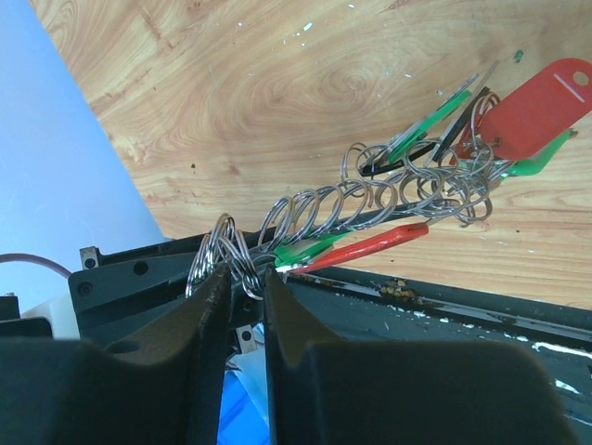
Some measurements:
In the pointing direction, the distance still to close between the jaws and the red tag is 0.047 meters.
The left-right offset of the red tag with respect to the end effector is 0.115 meters to the right.
